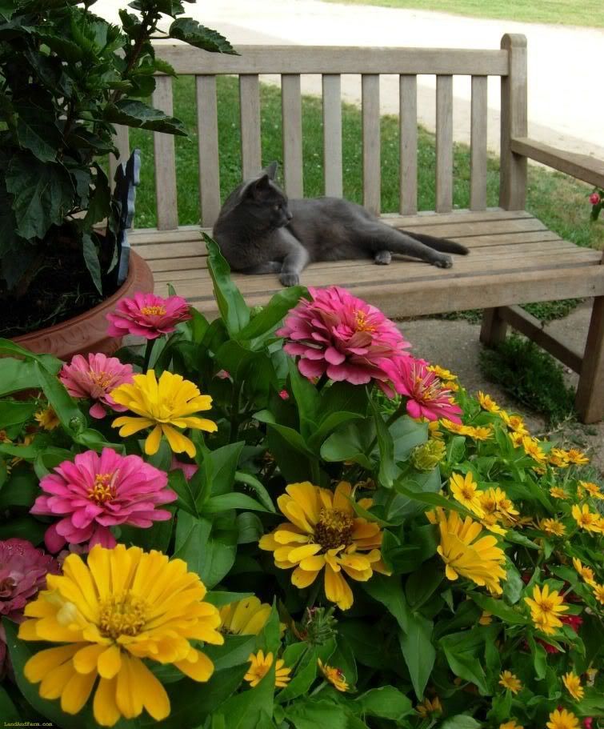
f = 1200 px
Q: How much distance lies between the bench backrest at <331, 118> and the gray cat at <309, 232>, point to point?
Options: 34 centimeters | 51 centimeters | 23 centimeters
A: 34 centimeters
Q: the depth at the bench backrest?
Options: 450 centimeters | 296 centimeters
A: 296 centimeters
